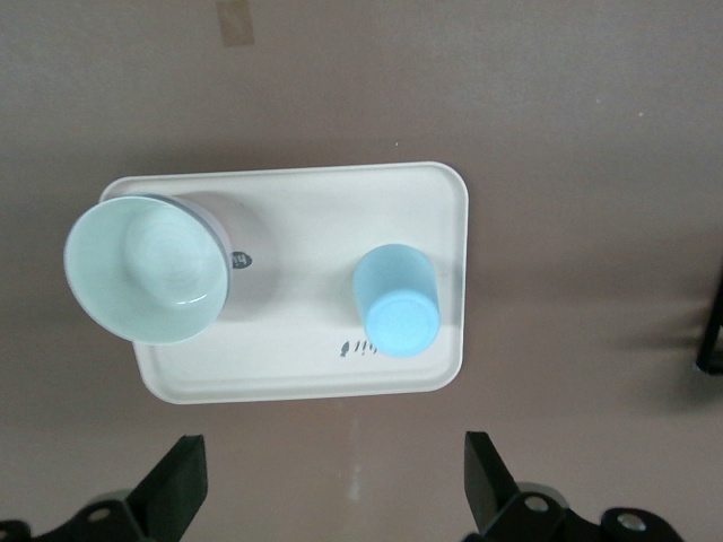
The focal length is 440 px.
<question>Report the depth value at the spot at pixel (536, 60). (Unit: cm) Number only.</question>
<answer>33.5</answer>
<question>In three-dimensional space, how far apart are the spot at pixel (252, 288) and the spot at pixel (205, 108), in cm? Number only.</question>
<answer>15.4</answer>
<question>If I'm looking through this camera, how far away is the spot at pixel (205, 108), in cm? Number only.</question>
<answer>34.0</answer>
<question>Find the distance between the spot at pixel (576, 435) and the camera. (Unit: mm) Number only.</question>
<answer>469</answer>
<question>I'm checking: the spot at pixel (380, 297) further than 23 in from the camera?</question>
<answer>nope</answer>
